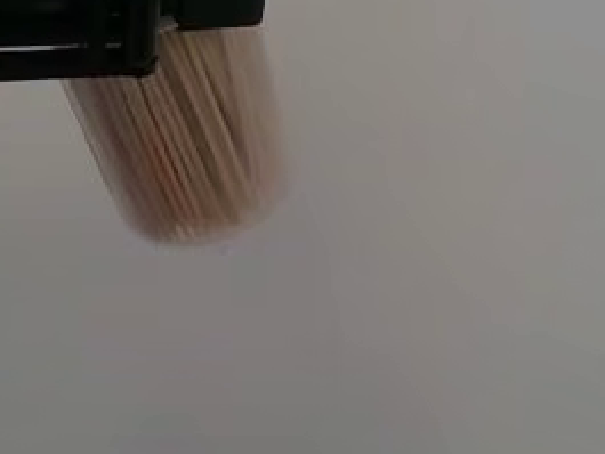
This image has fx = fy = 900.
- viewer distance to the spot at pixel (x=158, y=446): 18.4 inches
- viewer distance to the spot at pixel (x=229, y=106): 8.0 inches
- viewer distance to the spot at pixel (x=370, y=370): 16.6 inches
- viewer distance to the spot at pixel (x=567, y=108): 15.2 inches
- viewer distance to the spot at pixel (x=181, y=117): 7.9 inches
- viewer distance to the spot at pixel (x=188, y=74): 7.6 inches
